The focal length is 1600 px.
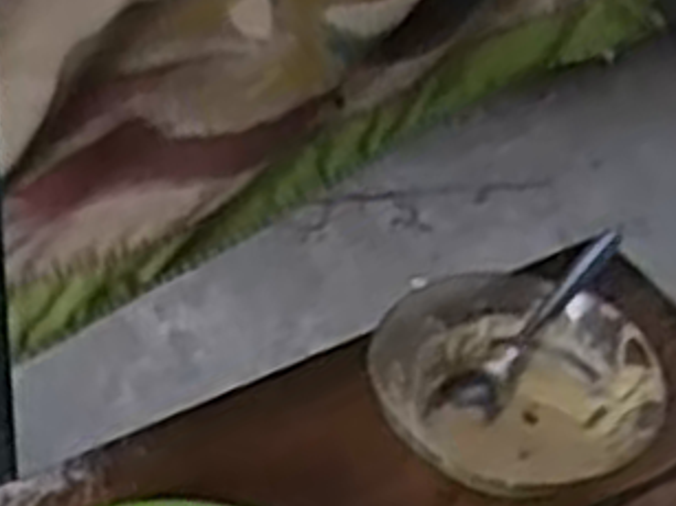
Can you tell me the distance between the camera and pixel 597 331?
1.003m

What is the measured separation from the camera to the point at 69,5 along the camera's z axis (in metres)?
1.155

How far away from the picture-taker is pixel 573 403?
99.5 cm

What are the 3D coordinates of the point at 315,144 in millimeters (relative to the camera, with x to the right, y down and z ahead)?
(-19, -95, 1396)

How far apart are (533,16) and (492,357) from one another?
1.915ft

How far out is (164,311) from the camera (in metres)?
2.484

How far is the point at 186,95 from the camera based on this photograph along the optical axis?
1.249 metres

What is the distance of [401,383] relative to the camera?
975 mm

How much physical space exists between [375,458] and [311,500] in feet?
0.162

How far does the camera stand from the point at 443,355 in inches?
39.70

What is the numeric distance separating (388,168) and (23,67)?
1.847 m

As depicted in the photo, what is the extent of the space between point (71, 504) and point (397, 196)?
6.791ft

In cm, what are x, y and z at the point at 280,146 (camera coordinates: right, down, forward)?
(-4.8, -8.9, 133.5)

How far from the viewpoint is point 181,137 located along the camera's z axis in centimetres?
126.2

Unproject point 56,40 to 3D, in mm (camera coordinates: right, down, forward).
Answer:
(-205, -154, 1160)

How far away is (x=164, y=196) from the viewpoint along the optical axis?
1273 millimetres
